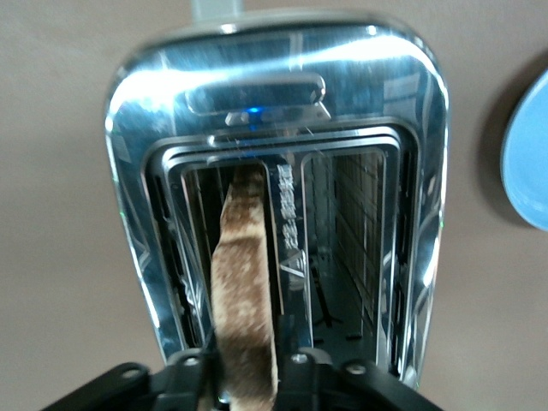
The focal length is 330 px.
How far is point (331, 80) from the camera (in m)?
0.130
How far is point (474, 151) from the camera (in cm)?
33.6
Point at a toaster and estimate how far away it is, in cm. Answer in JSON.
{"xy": [330, 100], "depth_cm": 13.2}
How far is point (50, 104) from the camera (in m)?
0.295
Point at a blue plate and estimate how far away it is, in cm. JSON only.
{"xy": [524, 162], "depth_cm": 33.3}
